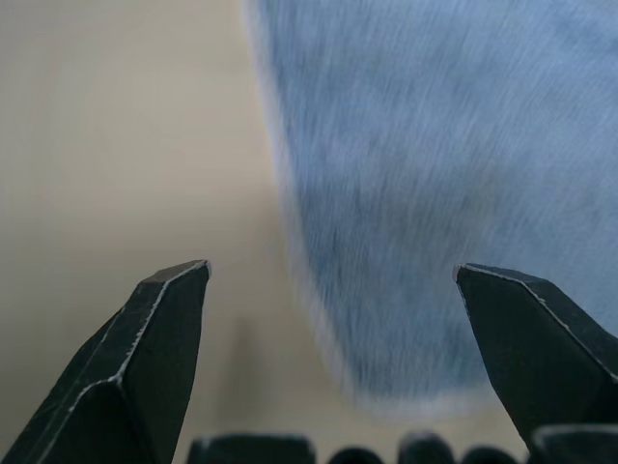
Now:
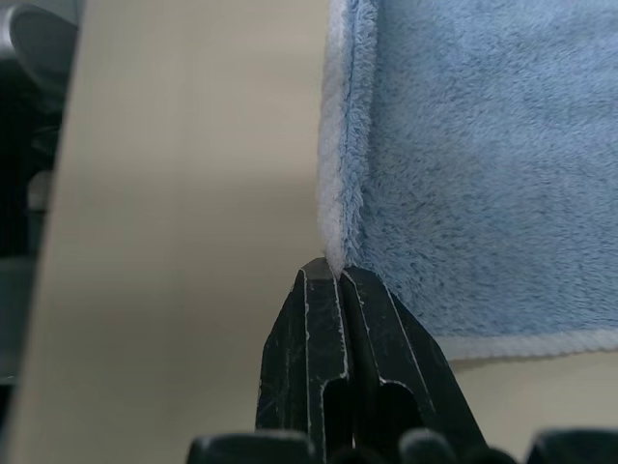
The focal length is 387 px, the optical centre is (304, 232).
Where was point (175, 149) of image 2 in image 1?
[31, 182]
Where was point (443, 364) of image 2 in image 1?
on the gripper
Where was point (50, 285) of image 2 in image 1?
out of view
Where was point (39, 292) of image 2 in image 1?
out of view
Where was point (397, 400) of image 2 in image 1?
on the gripper
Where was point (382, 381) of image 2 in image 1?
on the gripper
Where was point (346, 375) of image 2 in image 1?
on the gripper
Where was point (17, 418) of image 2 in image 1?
out of view
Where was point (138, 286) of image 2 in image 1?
out of view
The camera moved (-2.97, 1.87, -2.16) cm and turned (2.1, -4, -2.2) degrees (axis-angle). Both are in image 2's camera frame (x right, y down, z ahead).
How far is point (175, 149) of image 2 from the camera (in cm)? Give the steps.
Same point in image 1: (31, 182)
Lens distortion: small
Corrected for the turn = (31, 182) rotated by (-2.1, 4, 2.2) degrees = (72, 189)
Parallax in x = 72 − 175 = -103 px
Pixels from centre = 72 − 304 = -232 px
Depth = (focal length × move right − pixels from centre × move ahead) / parallax = (387 × (-2.97) − (-232) × (-2.16)) / (-103) = (-1149.39 − 501.12) / (-103) = -1650.51 / (-103) = 16.0 cm
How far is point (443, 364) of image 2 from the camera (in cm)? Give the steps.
Same point in image 1: it moves with the camera, so can't triangulate
Depth ≈ 6.2 cm
